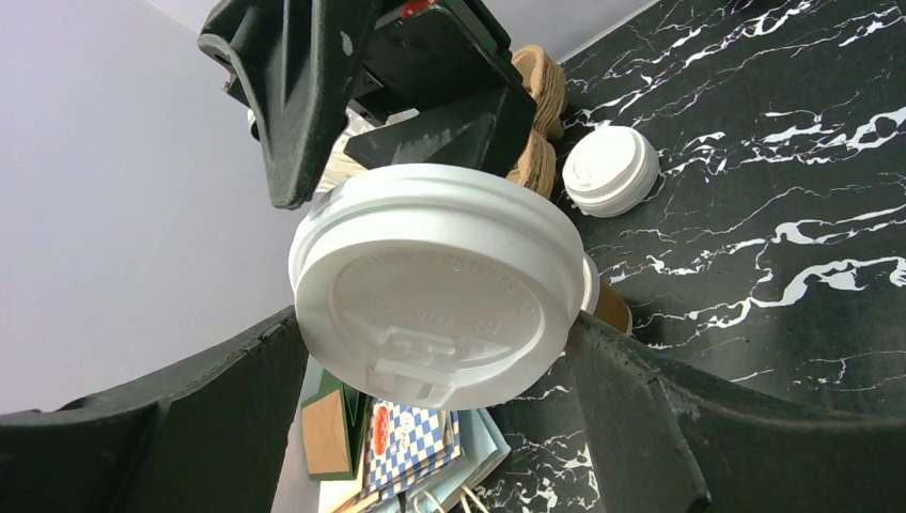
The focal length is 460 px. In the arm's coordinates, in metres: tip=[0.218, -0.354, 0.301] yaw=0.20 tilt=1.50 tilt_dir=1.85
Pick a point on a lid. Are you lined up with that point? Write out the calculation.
Lid: at (438, 283)
Where the gripper would land, going straight down: (437, 315)
Offset right in the image ~ 0.028 m
Offset up in the image ~ -0.011 m, after correcting for the viewing angle (in raw pixels, the point is above the landing spot)
Image right, in the arm's axes = (cos(yaw), sin(yaw)) = (cos(0.20), sin(0.20)) = (0.980, 0.199)
Image up, in the arm's axes = (-sin(yaw), cos(yaw)) = (-0.199, 0.980)
Move = offset right * image right + offset up * image up = 0.028 * (0.980, 0.199) + (-0.011) * (-0.199, 0.980) = (0.030, -0.005) m
Goal = tip + move = (0.218, -0.354) + (0.030, -0.005) = (0.248, -0.359) m
Length of the move = sqrt(0.030**2 + (-0.005)**2) = 0.030 m
Lined up (within 0.02 m)? 0.030 >= 0.02, so no
